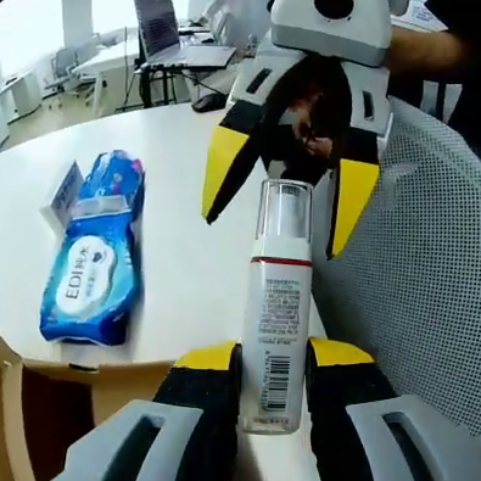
<question>In a mirrored, selfie-style preview of this shot, which way from the white pump bottle at column 274, row 315 is the small white-and-blue packet at column 65, row 188: right or left?</question>
<answer>Right</answer>
<question>Would the small white-and-blue packet at column 65, row 188 need a longer hook than the white pump bottle at column 274, row 315 to pull it in to the camera?</question>
<answer>Yes</answer>
<question>If the camera focused exactly on the small white-and-blue packet at column 65, row 188, would the white pump bottle at column 274, row 315 be blurred because it lies behind the focus or in front of the focus?</question>
<answer>In front of the focus</answer>
<question>Wiping the photo from its right edge toward its left edge, which gets reached sooner, the small white-and-blue packet at column 65, row 188 or the white pump bottle at column 274, row 315?</question>
<answer>The white pump bottle</answer>
